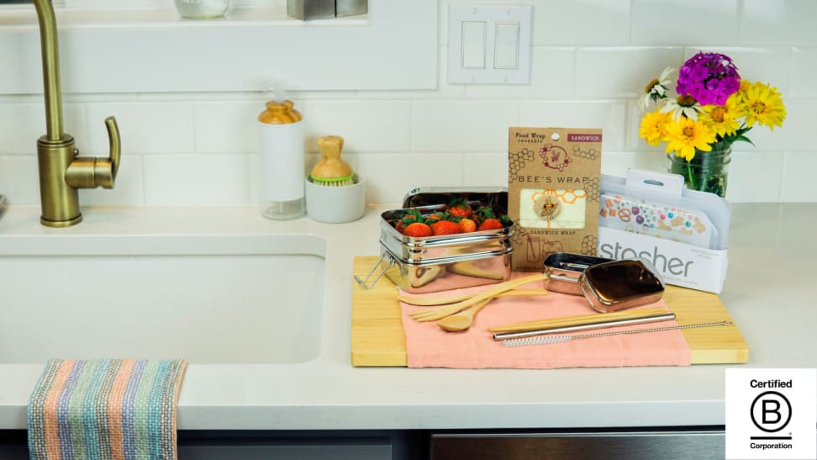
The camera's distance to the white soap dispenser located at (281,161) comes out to 1.93 m.
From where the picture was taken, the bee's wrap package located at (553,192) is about 1.75 m away.
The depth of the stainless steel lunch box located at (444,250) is 1.71 m.
